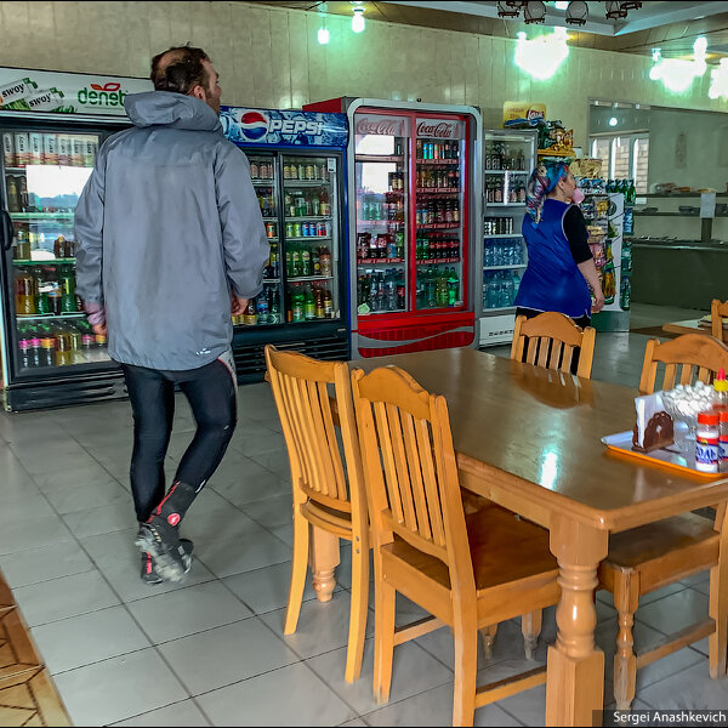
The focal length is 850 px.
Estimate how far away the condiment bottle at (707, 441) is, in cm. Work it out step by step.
Opposite edges: (707, 409), (707, 473)
Physical span ≈ 15.1 cm
Span in the image = 473 − 409 = 64 px
Distance = focal length × physical span ÷ span in the image = 850 × 15.1 ÷ 64 = 200.5 cm
